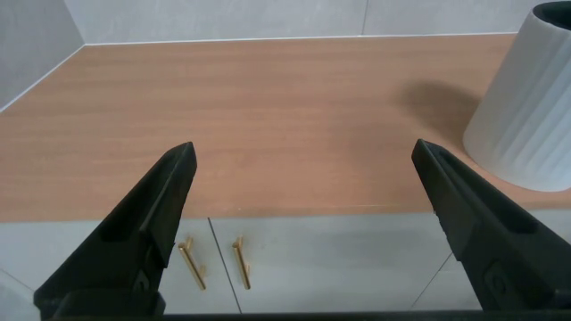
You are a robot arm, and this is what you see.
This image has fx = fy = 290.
the depth at the point at (20,130) in millimetres? -> 520
Depth of the point at (492,64) from the viewer in millimetres? -> 717
What's the depth to the point at (561,124) in millimetres? -> 342
Which would the camera see as farther away: the point at (494,109) or the point at (446,303)? -> point at (446,303)
Could you estimate how far the point at (358,263) is from the camera in millimetres? -> 532
depth from camera for the point at (415,238)
In millimetres, please. -> 472
